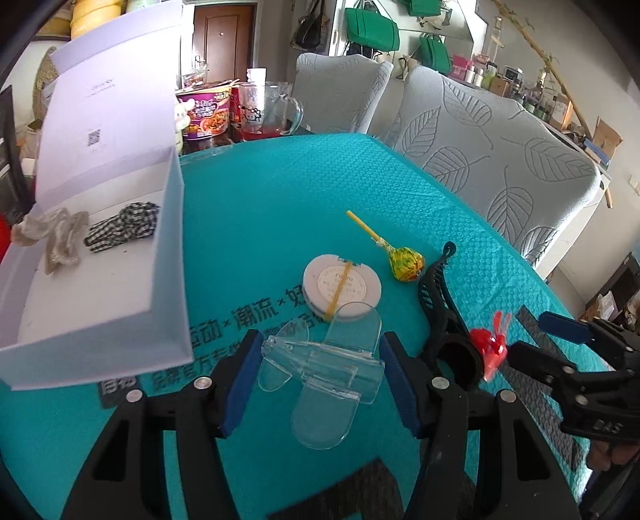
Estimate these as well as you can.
true distance the spot at pixel [238, 373] to the spot at pixel [194, 163] (cm) = 30.5
direct distance the spot at pixel [245, 460]–the spot at pixel [322, 107] (cm) = 83.8
nearer item, the spot at pixel [397, 373] vs the spot at pixel [351, 337] = spot at pixel [397, 373]
distance from camera to the spot at pixel [194, 163] (cm) = 28.1
the spot at pixel [245, 460] depth value (cm) = 9.4
depth reading for the spot at pixel [416, 319] (cm) = 16.3
range to the spot at pixel [322, 107] (cm) = 65.8
